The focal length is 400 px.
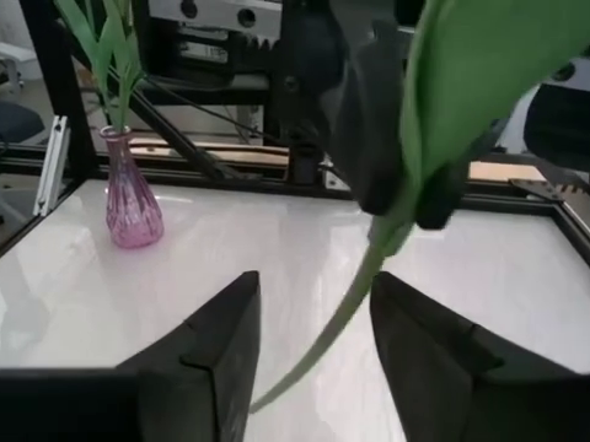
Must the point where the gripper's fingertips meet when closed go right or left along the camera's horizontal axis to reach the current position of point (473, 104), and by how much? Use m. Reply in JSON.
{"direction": "right", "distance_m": 0.023}

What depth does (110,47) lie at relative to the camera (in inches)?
14.87

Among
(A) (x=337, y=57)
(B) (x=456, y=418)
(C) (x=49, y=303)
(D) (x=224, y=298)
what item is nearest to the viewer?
(B) (x=456, y=418)

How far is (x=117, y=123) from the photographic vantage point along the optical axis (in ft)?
1.405

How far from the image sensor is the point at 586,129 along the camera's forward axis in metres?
0.135

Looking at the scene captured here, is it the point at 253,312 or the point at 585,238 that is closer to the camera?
the point at 253,312

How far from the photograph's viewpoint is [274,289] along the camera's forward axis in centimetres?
45.6

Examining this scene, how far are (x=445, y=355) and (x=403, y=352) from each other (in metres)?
0.017

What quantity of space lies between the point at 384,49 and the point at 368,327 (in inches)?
14.23

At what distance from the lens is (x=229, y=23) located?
128 mm

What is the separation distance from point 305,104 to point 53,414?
116 mm

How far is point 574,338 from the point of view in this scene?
16.22 inches

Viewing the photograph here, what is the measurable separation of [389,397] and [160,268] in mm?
296

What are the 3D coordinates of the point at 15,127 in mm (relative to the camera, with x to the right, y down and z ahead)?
(-1199, -403, 1632)

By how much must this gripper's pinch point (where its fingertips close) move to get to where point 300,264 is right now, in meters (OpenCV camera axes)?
(0.000, 0.035, 0.387)

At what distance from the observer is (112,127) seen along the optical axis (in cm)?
43.9

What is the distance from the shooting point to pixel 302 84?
0.129 m

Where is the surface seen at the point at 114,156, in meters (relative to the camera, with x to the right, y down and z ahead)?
(-0.206, -0.074, 0.443)

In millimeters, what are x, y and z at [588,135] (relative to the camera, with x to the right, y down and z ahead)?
(97, -28, 135)

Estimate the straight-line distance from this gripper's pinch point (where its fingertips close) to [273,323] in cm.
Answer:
31.8

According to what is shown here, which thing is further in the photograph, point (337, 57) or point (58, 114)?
point (58, 114)

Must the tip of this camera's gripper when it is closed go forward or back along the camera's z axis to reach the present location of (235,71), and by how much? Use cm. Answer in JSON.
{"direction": "forward", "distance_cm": 3.6}

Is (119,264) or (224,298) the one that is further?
(119,264)

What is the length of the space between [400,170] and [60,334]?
16.61 inches

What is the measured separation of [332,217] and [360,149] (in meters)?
0.510

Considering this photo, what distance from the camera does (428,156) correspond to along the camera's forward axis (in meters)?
0.071

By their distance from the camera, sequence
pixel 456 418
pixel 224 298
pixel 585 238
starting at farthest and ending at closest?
pixel 585 238 > pixel 224 298 > pixel 456 418
